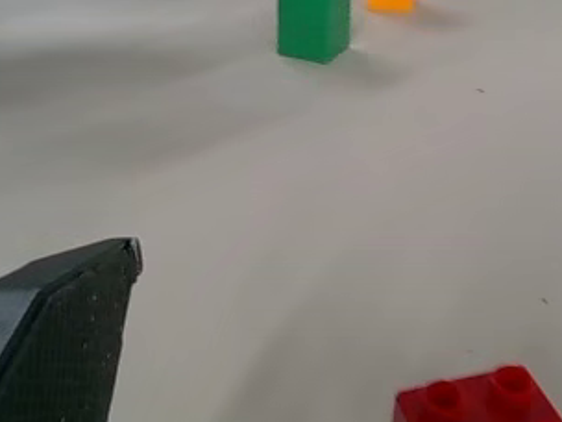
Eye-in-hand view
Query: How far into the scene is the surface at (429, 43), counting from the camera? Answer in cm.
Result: 43.1 cm.
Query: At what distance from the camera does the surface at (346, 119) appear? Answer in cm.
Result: 34.7 cm.
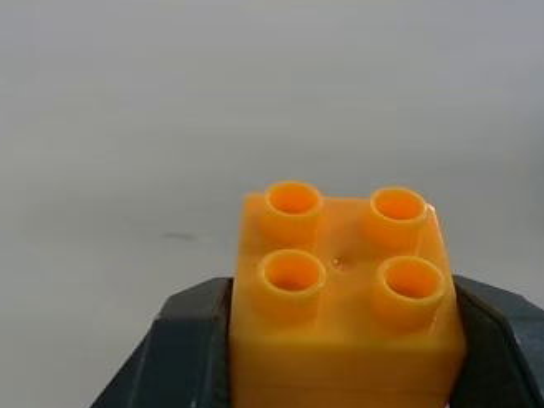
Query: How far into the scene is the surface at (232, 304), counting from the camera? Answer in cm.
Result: 8.9 cm.
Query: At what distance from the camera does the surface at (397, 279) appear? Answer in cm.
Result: 8.9 cm.
